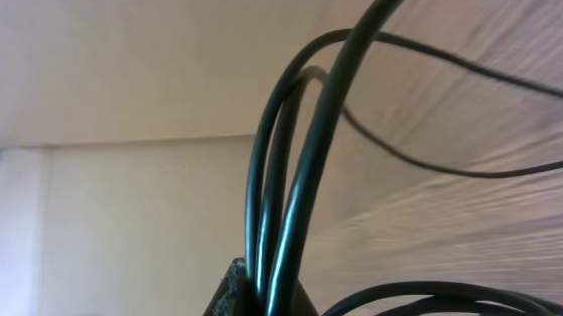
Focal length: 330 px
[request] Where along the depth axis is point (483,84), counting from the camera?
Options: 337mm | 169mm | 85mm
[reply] 337mm
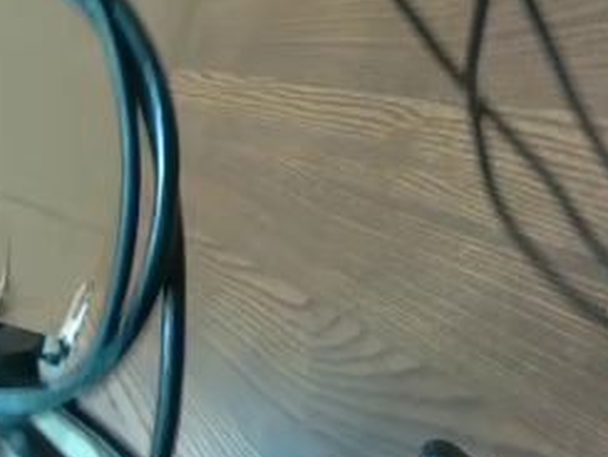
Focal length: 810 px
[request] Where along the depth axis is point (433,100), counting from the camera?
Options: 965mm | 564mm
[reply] 564mm
